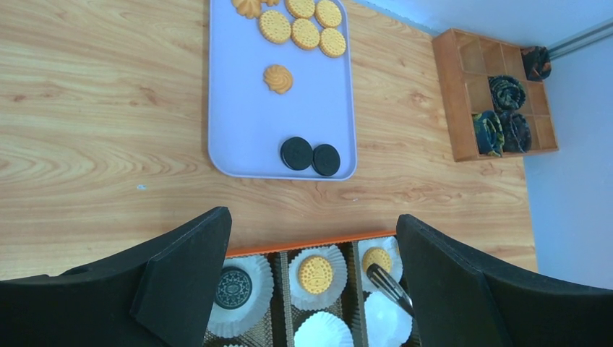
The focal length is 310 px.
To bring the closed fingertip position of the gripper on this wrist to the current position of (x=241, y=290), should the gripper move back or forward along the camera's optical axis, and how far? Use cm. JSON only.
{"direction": "forward", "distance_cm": 21.2}

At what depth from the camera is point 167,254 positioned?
0.087 metres

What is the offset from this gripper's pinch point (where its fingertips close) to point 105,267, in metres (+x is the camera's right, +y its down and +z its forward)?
(-0.050, 0.004, -0.074)

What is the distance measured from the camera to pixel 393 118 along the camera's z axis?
55.1 centimetres

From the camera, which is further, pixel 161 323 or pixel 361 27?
pixel 361 27

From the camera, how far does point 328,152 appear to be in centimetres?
45.3

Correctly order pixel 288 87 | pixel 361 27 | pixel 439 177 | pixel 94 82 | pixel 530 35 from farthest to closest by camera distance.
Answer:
1. pixel 530 35
2. pixel 439 177
3. pixel 361 27
4. pixel 288 87
5. pixel 94 82

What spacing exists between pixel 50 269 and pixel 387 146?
468mm

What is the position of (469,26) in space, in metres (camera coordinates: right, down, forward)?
(0.333, -0.319, 0.655)

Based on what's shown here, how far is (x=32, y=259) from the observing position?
28.5 cm

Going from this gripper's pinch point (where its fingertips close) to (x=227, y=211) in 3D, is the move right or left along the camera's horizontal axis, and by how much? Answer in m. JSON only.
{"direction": "left", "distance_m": 0.039}

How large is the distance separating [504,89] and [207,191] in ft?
2.033

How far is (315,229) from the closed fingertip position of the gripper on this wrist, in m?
0.294

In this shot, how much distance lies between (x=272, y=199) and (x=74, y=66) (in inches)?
10.28

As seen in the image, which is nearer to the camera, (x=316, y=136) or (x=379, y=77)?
(x=316, y=136)

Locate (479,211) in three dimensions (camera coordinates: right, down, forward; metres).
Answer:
(0.343, 0.071, 0.636)

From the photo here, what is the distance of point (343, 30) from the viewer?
512 millimetres

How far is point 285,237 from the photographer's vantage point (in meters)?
0.414

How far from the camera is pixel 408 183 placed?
54.5cm

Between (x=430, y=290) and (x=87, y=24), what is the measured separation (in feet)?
1.374

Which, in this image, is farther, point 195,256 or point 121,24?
point 121,24

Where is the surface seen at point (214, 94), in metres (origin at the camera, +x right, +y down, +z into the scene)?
(-0.123, -0.104, 0.392)

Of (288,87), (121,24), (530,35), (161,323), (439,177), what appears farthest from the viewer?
(530,35)

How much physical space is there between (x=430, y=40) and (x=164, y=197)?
1.934 ft

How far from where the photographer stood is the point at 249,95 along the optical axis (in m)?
0.416

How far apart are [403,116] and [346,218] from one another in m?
0.228

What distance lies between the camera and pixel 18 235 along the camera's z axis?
28.2cm
